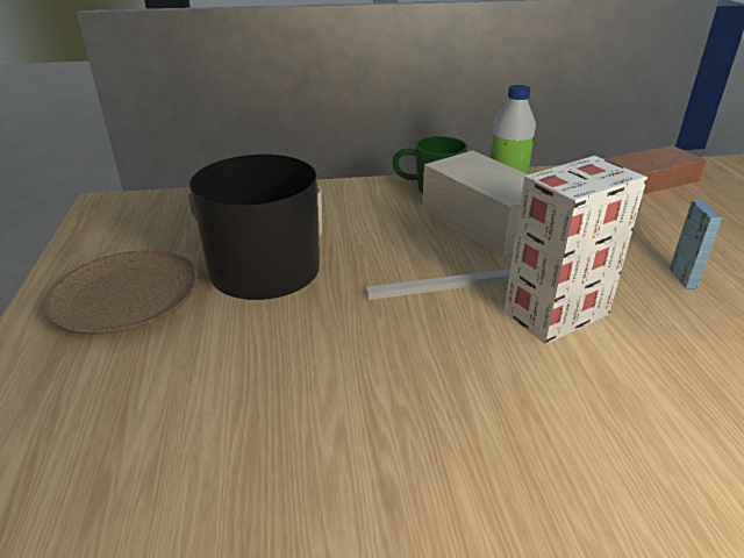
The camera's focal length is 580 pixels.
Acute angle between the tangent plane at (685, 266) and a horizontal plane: 90 deg
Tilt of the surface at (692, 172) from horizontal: 90 deg
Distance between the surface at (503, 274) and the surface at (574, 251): 154 millimetres
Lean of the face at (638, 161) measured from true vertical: 90 deg
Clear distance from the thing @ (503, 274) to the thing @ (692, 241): 183 millimetres
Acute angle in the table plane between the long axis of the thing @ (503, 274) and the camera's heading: 78 deg
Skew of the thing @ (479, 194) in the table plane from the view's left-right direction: 55 deg
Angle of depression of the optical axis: 34 deg
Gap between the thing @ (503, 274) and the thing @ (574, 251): 37 millimetres
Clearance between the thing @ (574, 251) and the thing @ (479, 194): 90 millimetres
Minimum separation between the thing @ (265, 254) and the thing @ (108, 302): 12 millimetres
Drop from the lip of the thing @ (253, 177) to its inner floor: 117 millimetres
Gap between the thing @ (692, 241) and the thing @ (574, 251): 118 millimetres
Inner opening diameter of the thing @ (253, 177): 140 millimetres
